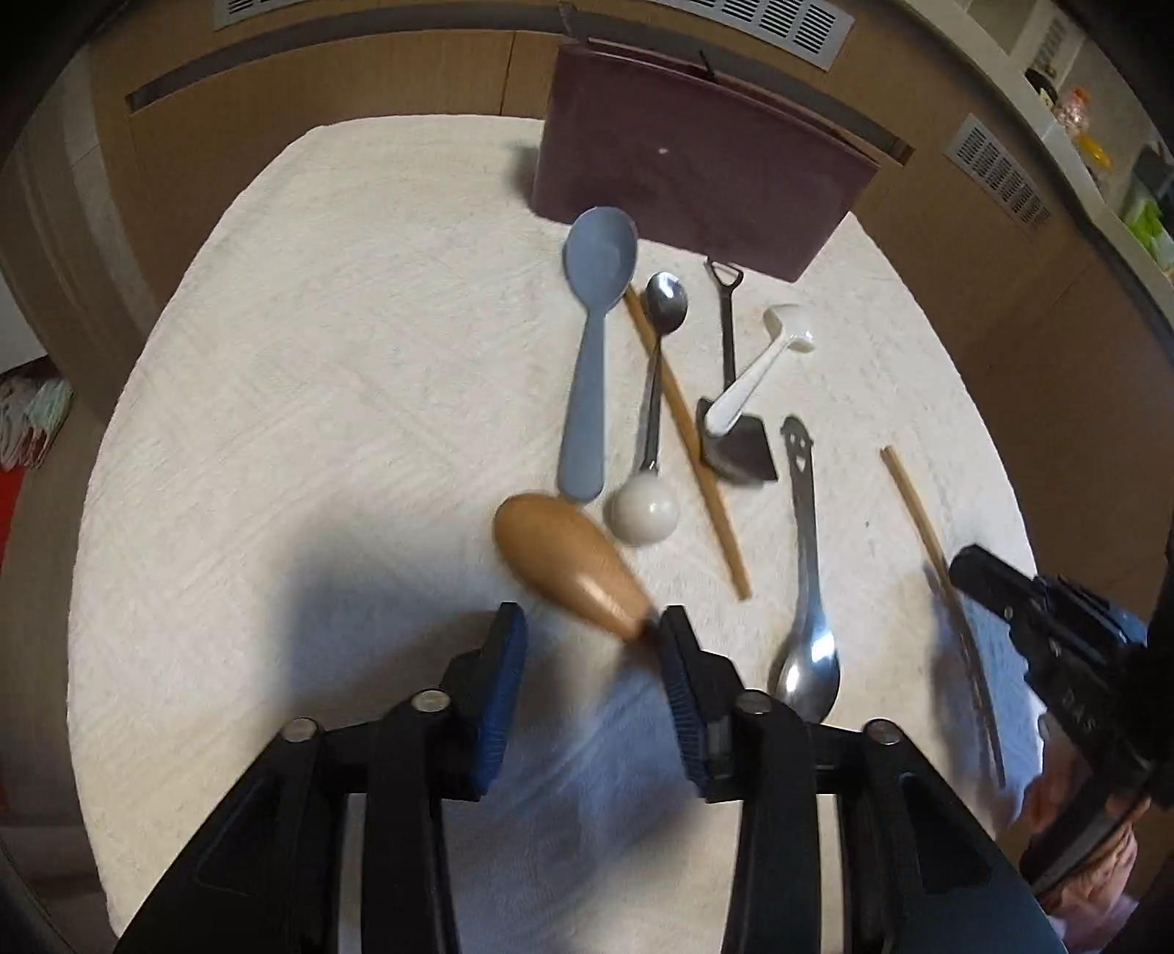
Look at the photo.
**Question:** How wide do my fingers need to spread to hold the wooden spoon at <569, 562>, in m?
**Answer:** 0.027 meters

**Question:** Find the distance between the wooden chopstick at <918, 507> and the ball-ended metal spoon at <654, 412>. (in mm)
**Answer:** 150 millimeters

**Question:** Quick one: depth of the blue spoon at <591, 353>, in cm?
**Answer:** 17.7 centimeters

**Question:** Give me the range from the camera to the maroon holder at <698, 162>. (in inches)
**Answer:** 7.1 inches

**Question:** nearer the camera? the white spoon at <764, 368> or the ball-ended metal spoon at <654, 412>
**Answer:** the ball-ended metal spoon

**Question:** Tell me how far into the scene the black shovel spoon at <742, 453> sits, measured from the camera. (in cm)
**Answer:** 16.9 centimeters

